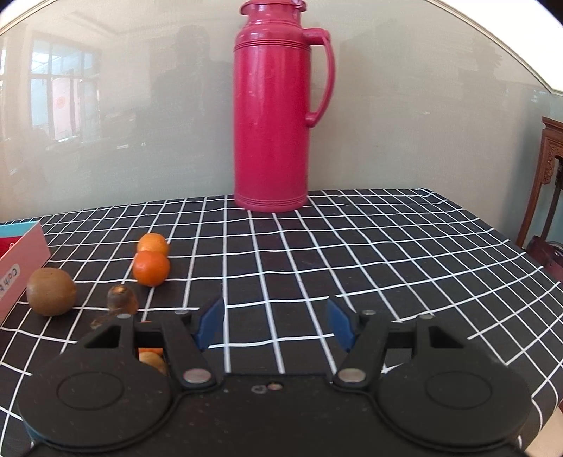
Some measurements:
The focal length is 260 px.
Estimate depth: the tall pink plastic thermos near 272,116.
14.2 inches or so.
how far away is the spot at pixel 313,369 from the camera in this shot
Estimated at 6.7 inches.
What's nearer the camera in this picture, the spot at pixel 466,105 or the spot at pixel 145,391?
That's the spot at pixel 145,391.
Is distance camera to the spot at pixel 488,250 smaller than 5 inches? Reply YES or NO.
NO.
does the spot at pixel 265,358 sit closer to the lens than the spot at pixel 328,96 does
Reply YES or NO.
YES.
